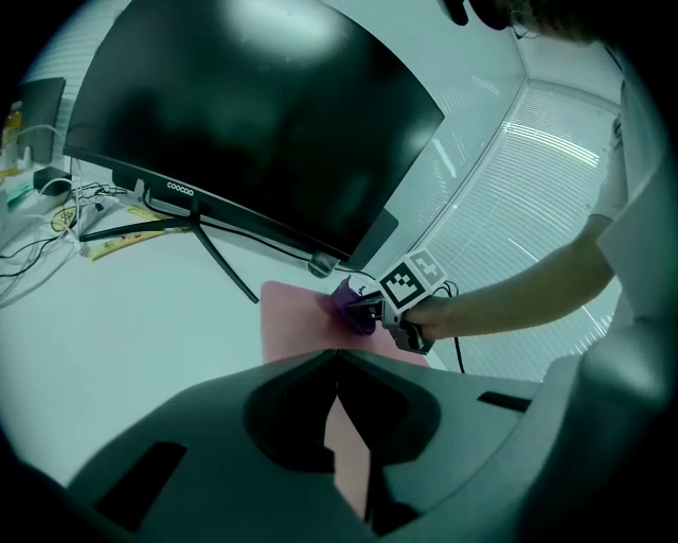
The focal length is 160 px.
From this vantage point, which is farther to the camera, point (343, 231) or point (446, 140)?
point (446, 140)

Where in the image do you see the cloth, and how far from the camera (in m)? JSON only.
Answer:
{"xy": [342, 298], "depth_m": 0.351}

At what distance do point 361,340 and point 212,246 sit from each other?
0.347m

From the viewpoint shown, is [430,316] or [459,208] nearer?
[430,316]

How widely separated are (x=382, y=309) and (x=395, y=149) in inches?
10.58

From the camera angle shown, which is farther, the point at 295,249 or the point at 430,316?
the point at 295,249

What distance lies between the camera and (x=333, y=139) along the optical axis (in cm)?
19.0

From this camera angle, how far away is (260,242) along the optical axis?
1.299ft

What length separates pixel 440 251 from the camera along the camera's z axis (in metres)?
0.629

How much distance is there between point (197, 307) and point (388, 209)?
0.594m

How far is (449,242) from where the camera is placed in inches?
23.80

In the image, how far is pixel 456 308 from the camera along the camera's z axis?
190mm

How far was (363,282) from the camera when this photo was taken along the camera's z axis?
1.976 ft

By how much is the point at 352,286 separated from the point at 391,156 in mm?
380

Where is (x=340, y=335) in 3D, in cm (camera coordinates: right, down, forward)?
(0.9, 12.6, 30.2)

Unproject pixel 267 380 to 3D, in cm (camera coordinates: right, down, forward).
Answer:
(-3.0, 4.7, 5.9)

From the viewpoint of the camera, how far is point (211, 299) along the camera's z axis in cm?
19.8

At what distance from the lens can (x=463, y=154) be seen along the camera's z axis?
468mm
